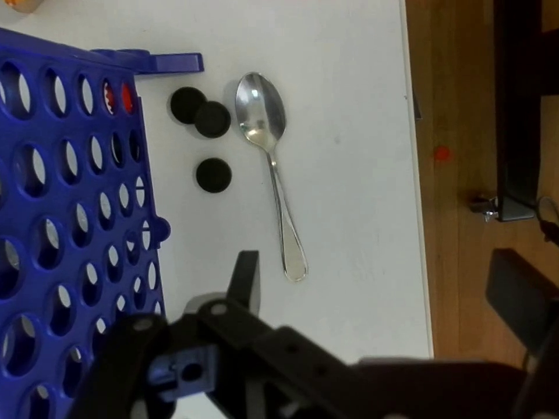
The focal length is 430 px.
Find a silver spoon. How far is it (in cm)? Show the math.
Location: (261, 114)
Endpoints: (250, 72), (302, 278)
Size in pixels = √((302 - 250)² + (278 - 72)²) = 212 px
Physical size ≈ 19.2 cm
Distance from the camera = focal length · physical size / size in pixels = 430 · 19.2 / 212 = 38.9 cm
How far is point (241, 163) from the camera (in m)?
0.39
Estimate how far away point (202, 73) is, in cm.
36.6
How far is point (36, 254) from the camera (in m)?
0.19
